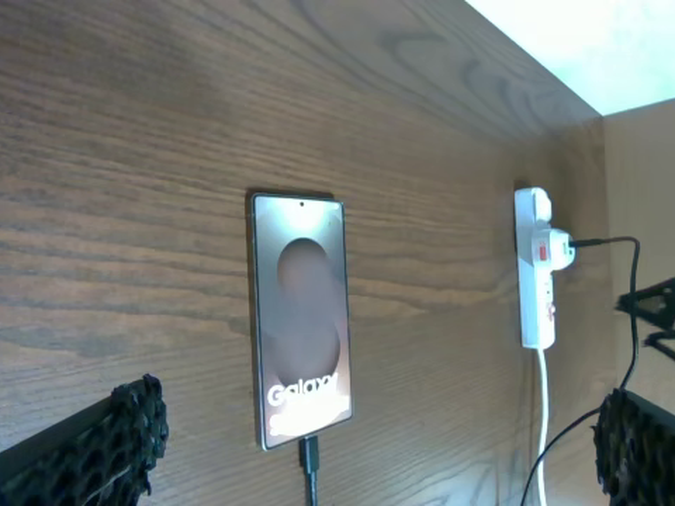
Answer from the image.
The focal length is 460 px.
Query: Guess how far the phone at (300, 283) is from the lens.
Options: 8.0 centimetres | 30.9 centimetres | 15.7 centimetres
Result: 30.9 centimetres
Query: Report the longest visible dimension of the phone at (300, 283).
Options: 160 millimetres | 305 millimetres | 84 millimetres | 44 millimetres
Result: 160 millimetres
